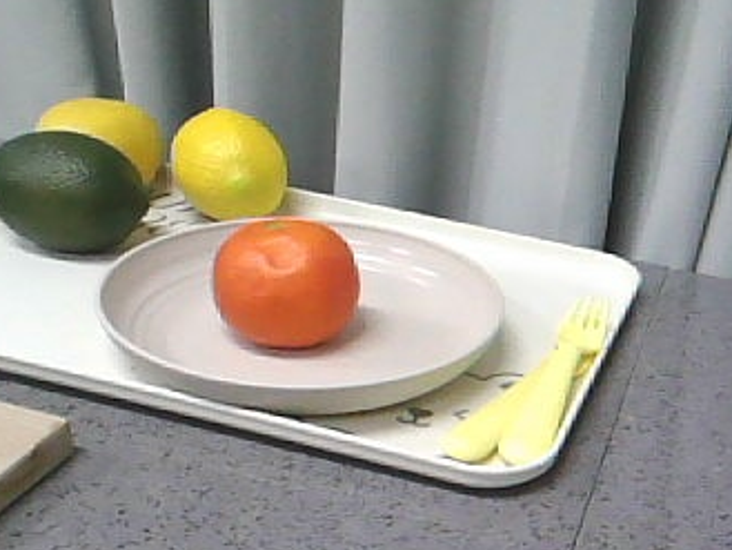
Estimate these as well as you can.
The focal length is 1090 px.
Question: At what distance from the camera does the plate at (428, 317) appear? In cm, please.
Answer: Close to 58.7 cm.

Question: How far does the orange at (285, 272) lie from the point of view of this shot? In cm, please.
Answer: It's 50.7 cm away.

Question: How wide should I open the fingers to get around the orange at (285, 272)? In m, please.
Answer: It measures about 0.068 m.

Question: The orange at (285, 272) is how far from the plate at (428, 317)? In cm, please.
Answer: ~10.1 cm

